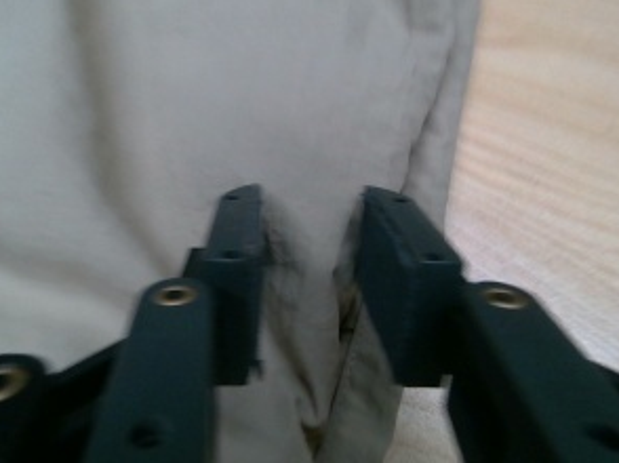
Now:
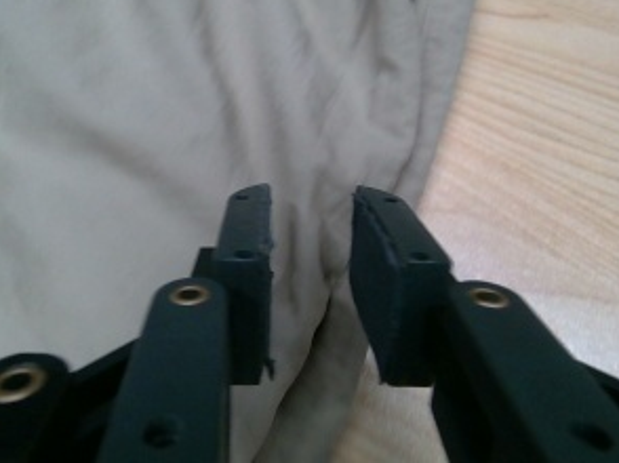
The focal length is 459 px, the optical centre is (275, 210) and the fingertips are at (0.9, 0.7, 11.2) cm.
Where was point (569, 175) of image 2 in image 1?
[549, 224]
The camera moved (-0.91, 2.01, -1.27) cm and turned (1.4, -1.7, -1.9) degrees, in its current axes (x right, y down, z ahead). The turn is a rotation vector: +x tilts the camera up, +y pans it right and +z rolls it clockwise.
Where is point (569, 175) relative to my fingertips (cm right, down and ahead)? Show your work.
Same point in image 1: (549, 224)
Lens distortion: small
With the camera's turn undone = (549, 224) rotated by (-1.4, 1.7, 1.9) degrees = (567, 245)
Disparity in y = 245 - 175 = 70 px
Pixels from centre = 245 - 210 = 35 px
Depth = (focal length * move down - pixels from centre * move ahead) / disparity = (459 * 2.01 - 35 * (-1.27)) / 70 = (922.59 - (-44.45)) / 70 = 967.04 / 70 = 13.8 cm
Right of the camera = (x - centre x) * depth / focal length = (569 - 275) * 13.8 / 459 = 8.8 cm
Down from the camera = (y - centre y) * depth / focal length = (175 - 210) * 13.8 / 459 = -1.1 cm
Offset = (right, down, depth) - fingertips = (8.8, -1.1, 13.8) - (0.9, 0.7, 11.2) = (7.9, -1.8, 2.6) cm
Between the fingers? no
